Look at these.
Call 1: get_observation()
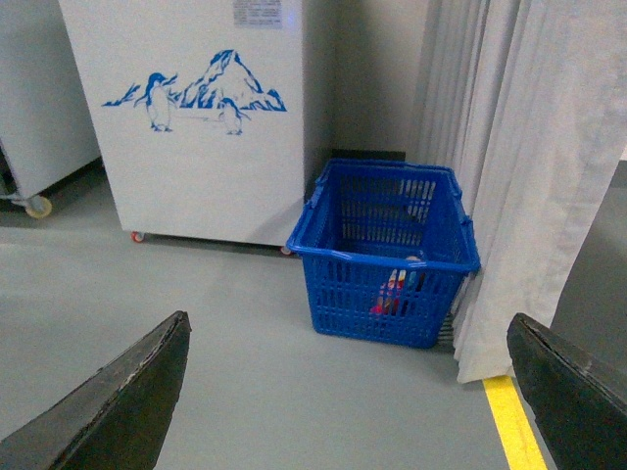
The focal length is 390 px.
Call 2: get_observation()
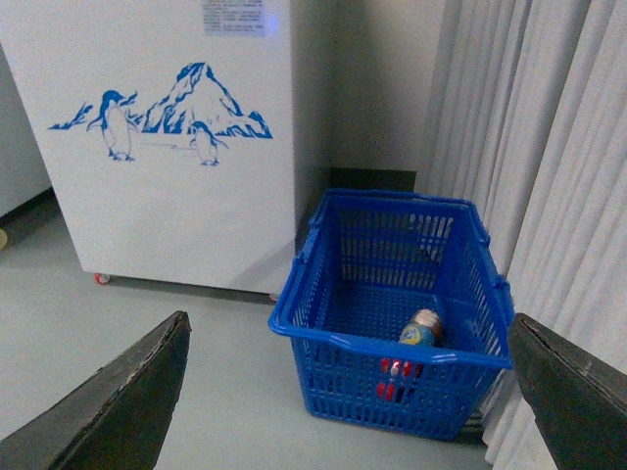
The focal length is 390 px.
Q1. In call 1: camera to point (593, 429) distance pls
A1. Approximately 7.4 cm

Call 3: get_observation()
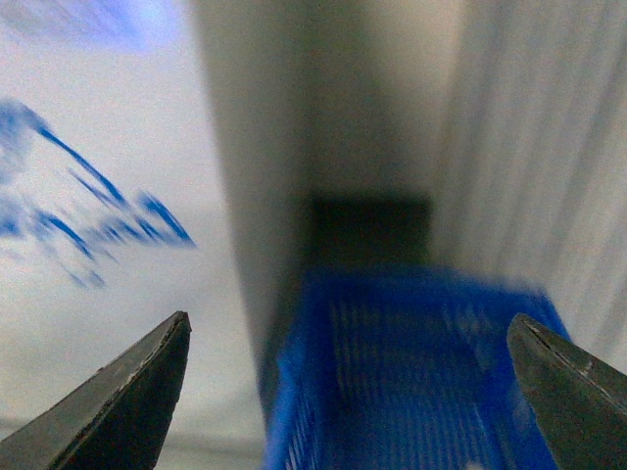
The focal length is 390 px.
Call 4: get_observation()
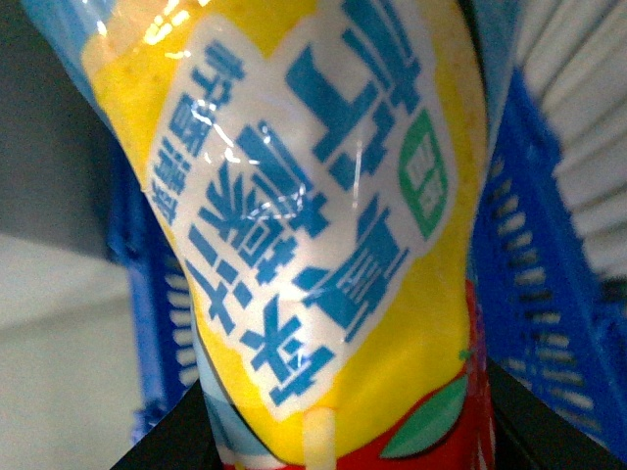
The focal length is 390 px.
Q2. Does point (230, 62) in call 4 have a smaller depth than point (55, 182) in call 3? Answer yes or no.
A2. Yes

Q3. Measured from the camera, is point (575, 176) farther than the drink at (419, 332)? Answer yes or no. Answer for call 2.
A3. No

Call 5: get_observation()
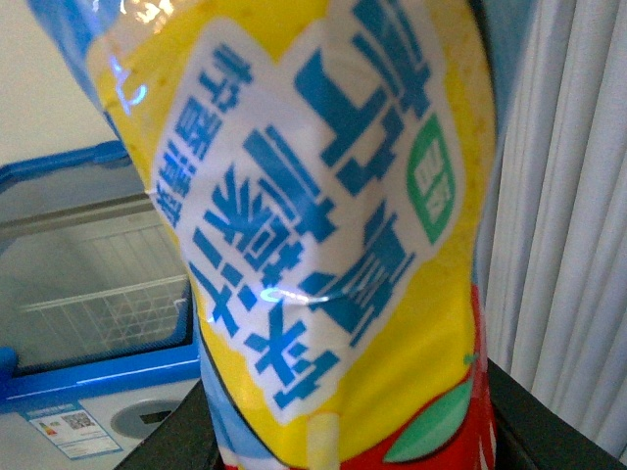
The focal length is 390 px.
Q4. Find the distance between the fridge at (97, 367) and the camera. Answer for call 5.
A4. Approximately 42.2 cm

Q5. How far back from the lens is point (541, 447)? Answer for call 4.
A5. Approximately 6.0 cm

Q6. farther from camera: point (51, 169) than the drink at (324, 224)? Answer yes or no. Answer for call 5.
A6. Yes

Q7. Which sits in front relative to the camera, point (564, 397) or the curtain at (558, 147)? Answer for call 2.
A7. Point (564, 397)

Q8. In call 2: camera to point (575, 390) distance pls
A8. Approximately 7.7 cm

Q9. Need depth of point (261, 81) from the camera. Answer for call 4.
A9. Approximately 5.2 cm

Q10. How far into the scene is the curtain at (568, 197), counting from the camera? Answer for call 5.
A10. Approximately 38.7 cm

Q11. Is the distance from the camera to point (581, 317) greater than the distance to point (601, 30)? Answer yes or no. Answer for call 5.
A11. Yes

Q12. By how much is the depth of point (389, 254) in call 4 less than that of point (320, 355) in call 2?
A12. 52.9 cm

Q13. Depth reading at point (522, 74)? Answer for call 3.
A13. Approximately 52.9 cm

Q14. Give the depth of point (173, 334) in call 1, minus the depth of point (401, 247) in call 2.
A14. -80.9 cm

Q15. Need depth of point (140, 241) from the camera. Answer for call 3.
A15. Approximately 33.5 cm

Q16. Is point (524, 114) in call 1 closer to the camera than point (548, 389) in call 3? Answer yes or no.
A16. No

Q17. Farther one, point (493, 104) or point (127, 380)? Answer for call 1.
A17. Point (493, 104)

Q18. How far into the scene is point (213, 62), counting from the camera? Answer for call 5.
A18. Approximately 4.9 cm

